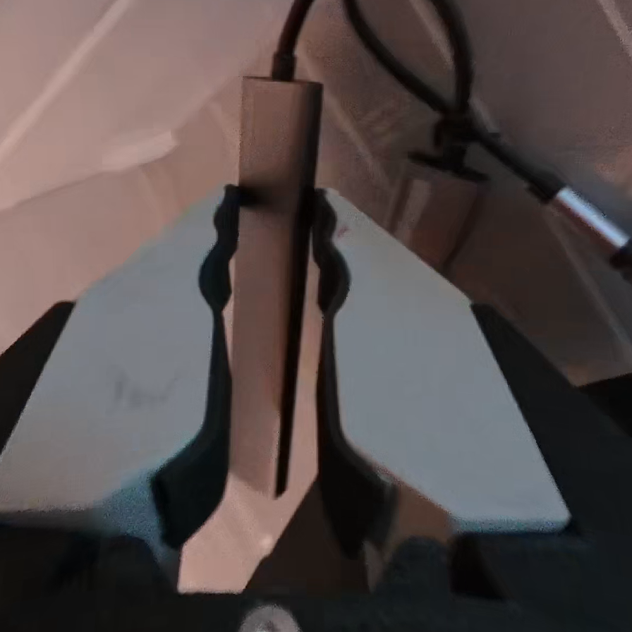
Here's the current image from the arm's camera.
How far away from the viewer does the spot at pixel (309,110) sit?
roughly 0.123 meters
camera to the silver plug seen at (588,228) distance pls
roughly 0.142 meters
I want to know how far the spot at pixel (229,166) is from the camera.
roughly 0.187 meters
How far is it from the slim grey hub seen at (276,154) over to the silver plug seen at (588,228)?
roughly 0.078 meters
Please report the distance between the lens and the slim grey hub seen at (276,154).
roughly 0.129 meters
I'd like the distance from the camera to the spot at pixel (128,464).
roughly 0.070 meters
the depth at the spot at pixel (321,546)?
roughly 0.162 meters
